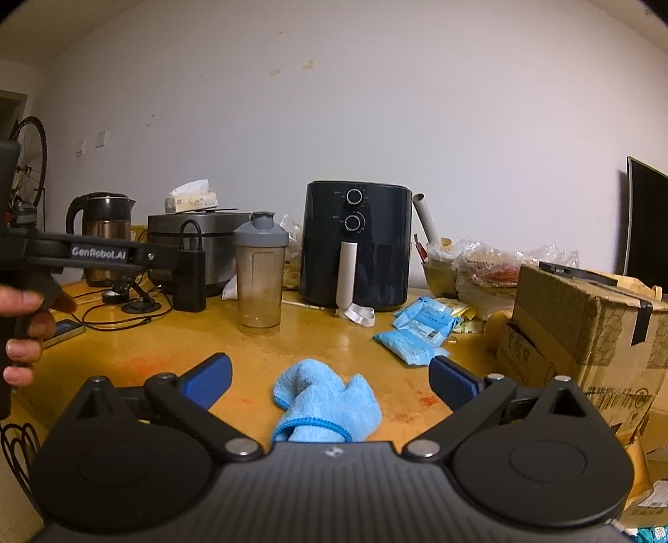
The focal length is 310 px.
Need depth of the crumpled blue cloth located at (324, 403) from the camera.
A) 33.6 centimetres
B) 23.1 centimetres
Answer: B
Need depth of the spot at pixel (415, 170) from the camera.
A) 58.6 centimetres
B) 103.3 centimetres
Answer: B
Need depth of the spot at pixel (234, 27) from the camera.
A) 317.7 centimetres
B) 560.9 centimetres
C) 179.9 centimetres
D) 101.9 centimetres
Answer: D
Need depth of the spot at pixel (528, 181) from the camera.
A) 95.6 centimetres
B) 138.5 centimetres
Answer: A
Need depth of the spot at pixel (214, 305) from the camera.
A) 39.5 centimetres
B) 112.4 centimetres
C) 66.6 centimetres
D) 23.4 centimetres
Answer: C
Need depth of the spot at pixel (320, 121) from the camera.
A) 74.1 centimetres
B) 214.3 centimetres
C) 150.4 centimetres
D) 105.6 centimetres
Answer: D
